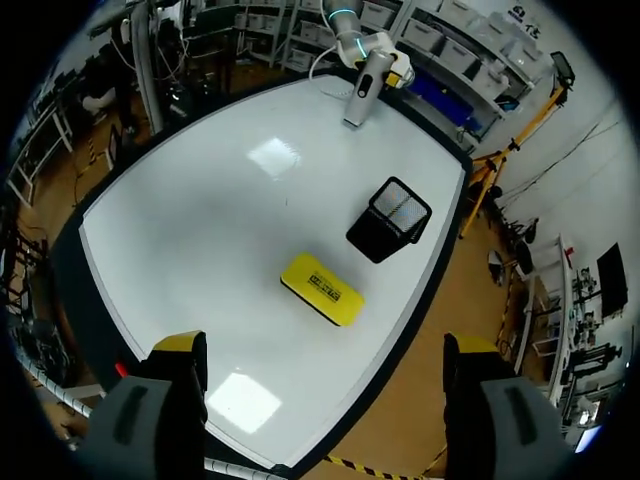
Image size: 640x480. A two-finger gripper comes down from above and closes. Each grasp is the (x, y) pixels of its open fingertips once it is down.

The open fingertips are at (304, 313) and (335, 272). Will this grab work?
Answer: Yes

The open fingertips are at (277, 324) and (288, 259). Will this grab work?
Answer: No

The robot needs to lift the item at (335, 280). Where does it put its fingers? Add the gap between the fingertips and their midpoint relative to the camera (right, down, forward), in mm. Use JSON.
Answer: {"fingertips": [[290, 303], [347, 280]], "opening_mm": 88, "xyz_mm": [-7, 64, 283]}

